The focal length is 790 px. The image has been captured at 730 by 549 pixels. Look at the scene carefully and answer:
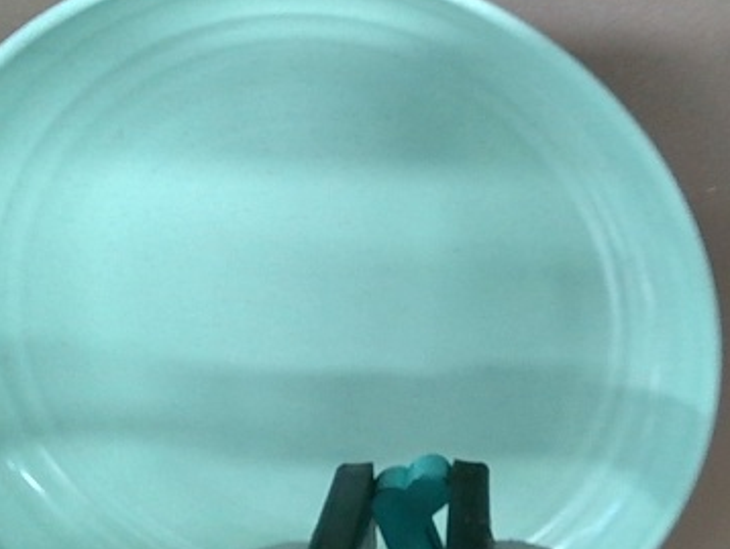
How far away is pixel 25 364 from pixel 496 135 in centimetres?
13.3

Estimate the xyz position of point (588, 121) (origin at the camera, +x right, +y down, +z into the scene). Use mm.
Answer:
(49, -34, 167)

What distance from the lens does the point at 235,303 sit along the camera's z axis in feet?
0.687

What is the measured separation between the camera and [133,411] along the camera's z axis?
0.224m

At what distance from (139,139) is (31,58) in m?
0.030

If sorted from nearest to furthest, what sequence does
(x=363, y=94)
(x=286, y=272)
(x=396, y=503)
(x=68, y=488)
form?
1. (x=396, y=503)
2. (x=363, y=94)
3. (x=286, y=272)
4. (x=68, y=488)

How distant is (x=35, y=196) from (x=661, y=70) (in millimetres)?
154

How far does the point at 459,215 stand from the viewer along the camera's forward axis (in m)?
0.193

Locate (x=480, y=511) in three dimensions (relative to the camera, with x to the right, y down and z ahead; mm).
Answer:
(21, 42, 143)

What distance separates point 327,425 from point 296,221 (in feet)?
0.189

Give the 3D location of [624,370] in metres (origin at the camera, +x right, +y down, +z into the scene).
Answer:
(0.066, 0.024, 0.196)

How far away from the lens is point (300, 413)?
219 mm

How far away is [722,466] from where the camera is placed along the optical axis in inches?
8.50

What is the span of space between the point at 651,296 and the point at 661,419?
0.032 meters

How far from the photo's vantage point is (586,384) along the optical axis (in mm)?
204

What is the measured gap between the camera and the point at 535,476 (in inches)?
8.49

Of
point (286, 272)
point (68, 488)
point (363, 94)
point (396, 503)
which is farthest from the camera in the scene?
point (68, 488)

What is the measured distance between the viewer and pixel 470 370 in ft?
0.684

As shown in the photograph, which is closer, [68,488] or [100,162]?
[100,162]

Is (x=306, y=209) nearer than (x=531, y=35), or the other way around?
(x=531, y=35)

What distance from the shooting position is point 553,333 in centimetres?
20.1

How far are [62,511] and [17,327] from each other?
0.052 m
